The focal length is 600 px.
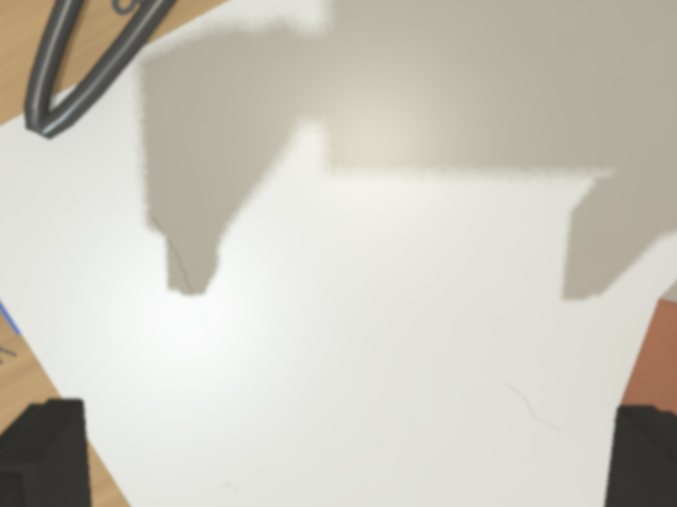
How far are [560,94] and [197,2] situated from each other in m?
0.105

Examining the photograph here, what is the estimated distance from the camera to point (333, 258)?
18.2 cm

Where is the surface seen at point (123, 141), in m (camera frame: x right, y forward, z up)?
(-0.062, 0.170, 0.032)

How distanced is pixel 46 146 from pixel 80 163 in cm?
1.1

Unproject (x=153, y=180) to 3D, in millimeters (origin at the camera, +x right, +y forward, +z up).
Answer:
(-54, 173, 21)

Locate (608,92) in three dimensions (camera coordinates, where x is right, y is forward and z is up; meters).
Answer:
(0.075, 0.176, 0.045)

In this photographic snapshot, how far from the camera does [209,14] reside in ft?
0.534

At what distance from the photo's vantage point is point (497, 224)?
0.183 metres

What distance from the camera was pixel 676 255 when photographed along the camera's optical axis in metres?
0.189

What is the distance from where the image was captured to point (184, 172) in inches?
6.81

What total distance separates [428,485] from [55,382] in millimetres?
125

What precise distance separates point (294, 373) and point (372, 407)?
2.7cm

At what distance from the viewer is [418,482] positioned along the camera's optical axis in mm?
203

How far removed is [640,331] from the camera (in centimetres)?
19.4

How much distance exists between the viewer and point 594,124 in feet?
0.582

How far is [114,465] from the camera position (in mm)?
195
